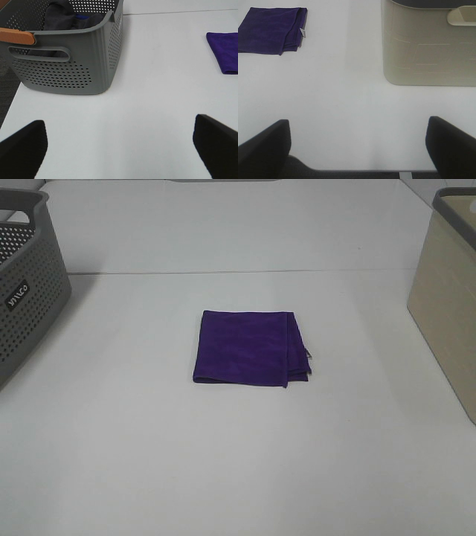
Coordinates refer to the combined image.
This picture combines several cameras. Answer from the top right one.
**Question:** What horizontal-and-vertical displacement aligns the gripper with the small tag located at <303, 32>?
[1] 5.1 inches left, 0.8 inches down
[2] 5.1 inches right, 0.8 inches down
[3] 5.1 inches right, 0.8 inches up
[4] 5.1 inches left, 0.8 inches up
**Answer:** 4

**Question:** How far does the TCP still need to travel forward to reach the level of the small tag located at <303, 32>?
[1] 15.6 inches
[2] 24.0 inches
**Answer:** 1

